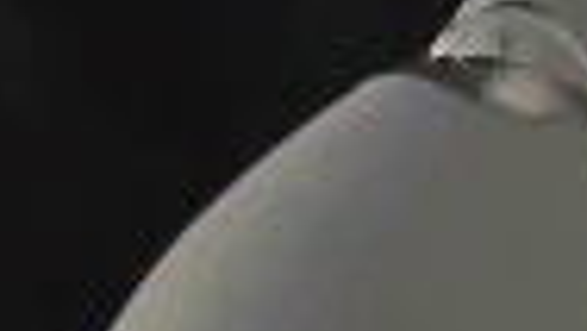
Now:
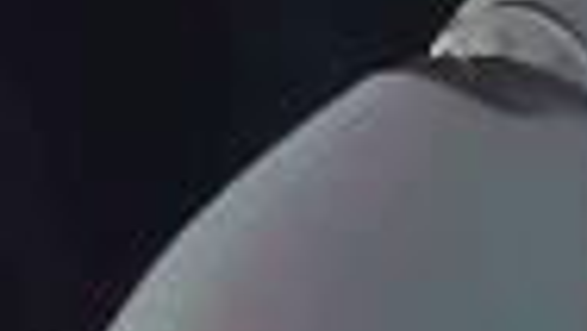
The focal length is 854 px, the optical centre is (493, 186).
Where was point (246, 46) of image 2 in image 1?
out of view
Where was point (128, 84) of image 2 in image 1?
[152, 8]
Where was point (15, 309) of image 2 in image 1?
[34, 223]
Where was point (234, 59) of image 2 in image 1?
out of view
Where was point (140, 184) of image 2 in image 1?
[161, 104]
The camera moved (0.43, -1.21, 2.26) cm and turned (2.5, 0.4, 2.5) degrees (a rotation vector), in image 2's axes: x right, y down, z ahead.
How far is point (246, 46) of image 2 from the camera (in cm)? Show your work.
Same point in image 1: out of view, so can't triangulate
Depth ≈ 69.1 cm
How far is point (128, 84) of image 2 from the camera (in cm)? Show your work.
Same point in image 1: (152, 8)
Lens distortion: too large to triangulate
Depth ≈ 72.5 cm
